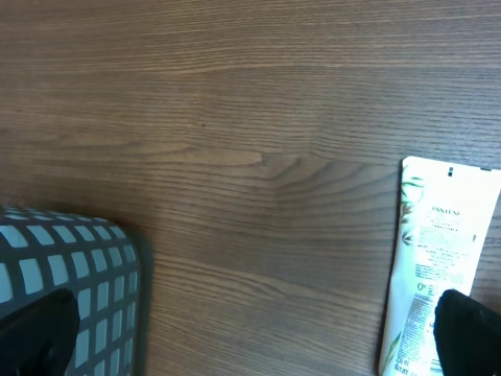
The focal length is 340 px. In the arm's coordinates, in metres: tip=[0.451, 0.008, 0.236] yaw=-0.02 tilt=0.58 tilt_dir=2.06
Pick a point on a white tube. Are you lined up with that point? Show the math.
White tube: at (449, 189)
Going straight down, the gripper lands at: (326, 235)
Error right in the picture: about 0.102 m
Error up in the picture: about 0.043 m
Picture right, in the arm's axes = (cos(yaw), sin(yaw)) = (cos(-0.02), sin(-0.02)) = (1.000, -0.020)
Picture up, in the arm's axes = (-sin(yaw), cos(yaw)) = (0.020, 1.000)
Move = error right * picture right + error up * picture up = 0.102 * (1.000, -0.020) + 0.043 * (0.020, 1.000) = (0.103, 0.041) m
Goal = tip + move = (0.451, 0.008) + (0.103, 0.041) = (0.554, 0.049) m
Length of the move = sqrt(0.103^2 + 0.041^2) = 0.111 m
Lined up (within 0.02 m)? 0.111 >= 0.02, so no
